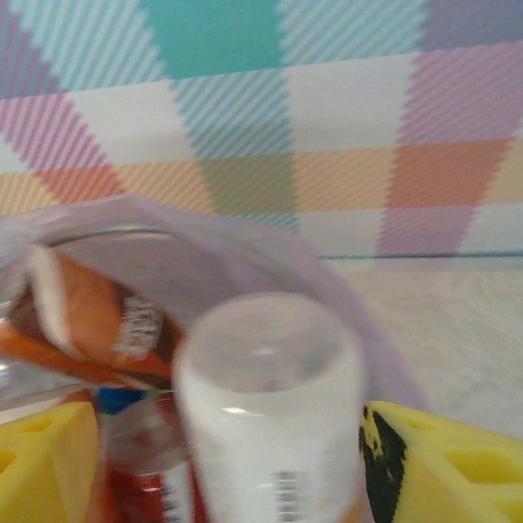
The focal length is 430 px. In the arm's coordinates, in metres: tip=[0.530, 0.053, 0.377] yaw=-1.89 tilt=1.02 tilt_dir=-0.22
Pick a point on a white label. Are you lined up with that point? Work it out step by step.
White label: at (269, 414)
Spot straight below the gripper: (253, 456)
Offset right in the picture ≈ 0.007 m
Offset up in the picture ≈ 0.011 m
Picture right, in the arm's axes = (cos(yaw), sin(yaw)) = (cos(-1.89), sin(-1.89)) = (-0.314, -0.949)
Picture up, in the arm's axes = (-sin(yaw), cos(yaw)) = (0.949, -0.314)
Move = offset right × picture right + offset up × picture up = 0.007 × (-0.314, -0.949) + 0.011 × (0.949, -0.314) = (0.008, -0.010) m
Goal = tip + move = (0.530, 0.053) + (0.008, -0.010) = (0.538, 0.043) m
Length of the move = √(0.008² + (-0.010)²) = 0.013 m
Lined up (within 0.02 m)? 0.013 < 0.02, so yes
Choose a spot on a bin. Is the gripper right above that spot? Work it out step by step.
Bin: at (236, 233)
Spot straight below the gripper: (253, 456)
Offset right in the picture ≈ -0.005 m
Offset up in the picture ≈ 0.101 m
Picture right, in the arm's axes = (cos(yaw), sin(yaw)) = (cos(-1.89), sin(-1.89)) = (-0.314, -0.949)
Picture up, in the arm's axes = (-sin(yaw), cos(yaw)) = (0.949, -0.314)
Move = offset right × picture right + offset up × picture up = -0.005 × (-0.314, -0.949) + 0.101 × (0.949, -0.314) = (0.097, -0.027) m
Goal = tip + move = (0.530, 0.053) + (0.097, -0.027) = (0.627, 0.026) m
Length of the move = √(0.097² + (-0.027)²) = 0.101 m
Lined up (within 0.02 m)? 0.101 ≥ 0.02, so no
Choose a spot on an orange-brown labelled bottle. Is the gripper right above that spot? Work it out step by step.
Orange-brown labelled bottle: at (85, 320)
Spot straight below the gripper: (253, 456)
Offset right in the picture ≈ -0.082 m
Offset up in the picture ≈ 0.068 m
Picture right, in the arm's axes = (cos(yaw), sin(yaw)) = (cos(-1.89), sin(-1.89)) = (-0.314, -0.949)
Picture up, in the arm's axes = (-sin(yaw), cos(yaw)) = (0.949, -0.314)
Move = offset right × picture right + offset up × picture up = -0.082 × (-0.314, -0.949) + 0.068 × (0.949, -0.314) = (0.090, 0.056) m
Goal = tip + move = (0.530, 0.053) + (0.090, 0.056) = (0.620, 0.109) m
Length of the move = √(0.090² + 0.056²) = 0.106 m
Lined up (within 0.02 m)? 0.106 ≥ 0.02, so no
